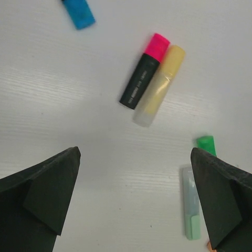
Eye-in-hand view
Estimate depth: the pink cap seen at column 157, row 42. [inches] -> 10.6in
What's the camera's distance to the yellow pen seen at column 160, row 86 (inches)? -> 11.0in
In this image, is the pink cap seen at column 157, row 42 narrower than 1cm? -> no
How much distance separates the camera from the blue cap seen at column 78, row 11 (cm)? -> 24.3cm
